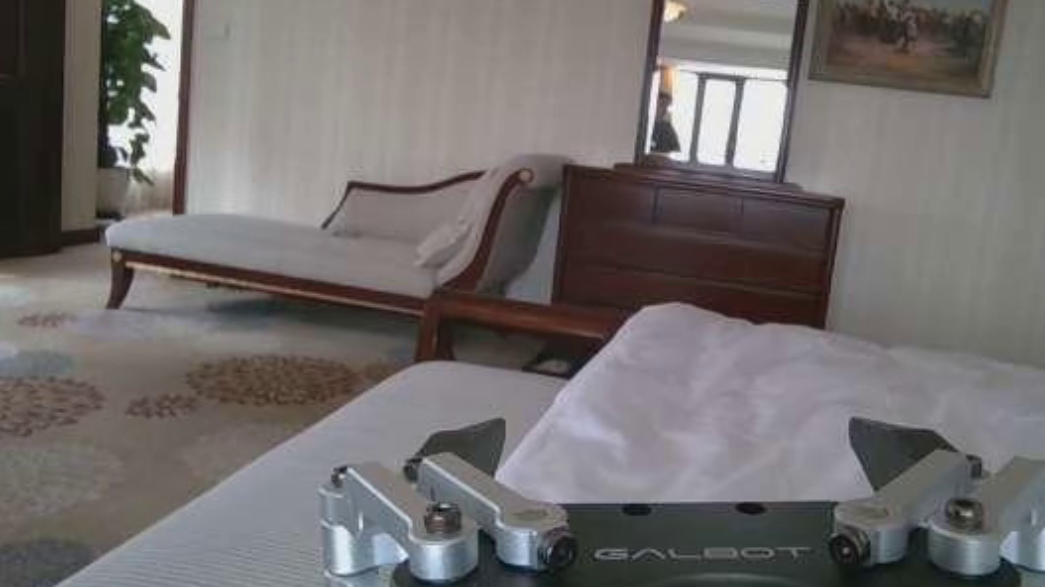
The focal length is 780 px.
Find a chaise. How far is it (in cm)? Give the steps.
Pixel: (391, 244)
Endpoints: (111, 288), (542, 222)
Apparent size = sqrt((542 - 111)^2 + (288 - 222)^2) = 436 px
Physical size ≈ 190.2 cm
Depth = focal length * physical size / apparent size = 780 * 190.2 / 436 = 340.3 cm
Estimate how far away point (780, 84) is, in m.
3.562
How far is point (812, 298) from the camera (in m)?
3.207
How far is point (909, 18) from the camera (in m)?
3.476
